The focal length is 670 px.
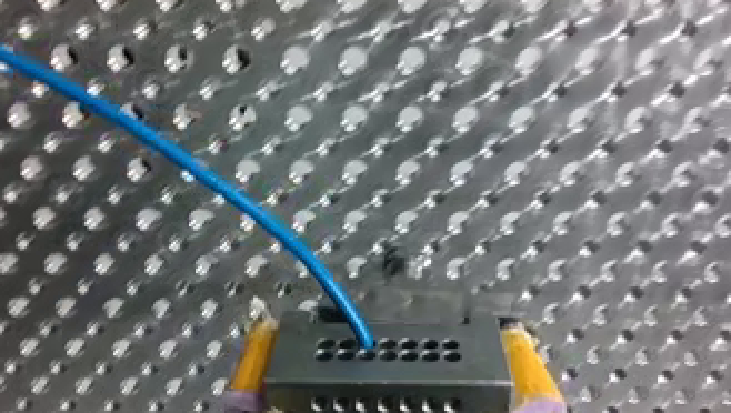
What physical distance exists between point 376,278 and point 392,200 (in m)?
0.035

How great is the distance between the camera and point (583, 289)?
27.2 cm

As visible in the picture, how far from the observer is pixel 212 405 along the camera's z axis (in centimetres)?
30.1

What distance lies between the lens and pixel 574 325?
0.906 feet

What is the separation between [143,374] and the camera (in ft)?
0.975

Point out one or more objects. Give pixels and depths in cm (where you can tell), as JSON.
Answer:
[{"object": "perforated table", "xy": [627, 129], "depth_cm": 24.4}, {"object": "connector", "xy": [385, 351]}]

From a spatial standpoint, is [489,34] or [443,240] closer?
[489,34]

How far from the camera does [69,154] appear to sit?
0.257 metres

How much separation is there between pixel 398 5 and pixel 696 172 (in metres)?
0.126

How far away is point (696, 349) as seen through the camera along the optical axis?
0.279 m

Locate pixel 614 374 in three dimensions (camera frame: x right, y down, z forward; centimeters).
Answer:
(10.9, 7.3, 28.8)

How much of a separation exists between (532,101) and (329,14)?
7.7 cm

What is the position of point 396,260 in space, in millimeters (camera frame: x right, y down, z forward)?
(12, 22, 267)

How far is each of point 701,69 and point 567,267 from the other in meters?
0.086

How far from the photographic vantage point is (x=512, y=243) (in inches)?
10.36

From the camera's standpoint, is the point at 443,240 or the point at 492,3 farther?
the point at 443,240

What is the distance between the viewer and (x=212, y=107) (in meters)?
0.248

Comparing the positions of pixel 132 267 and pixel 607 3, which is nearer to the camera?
pixel 607 3
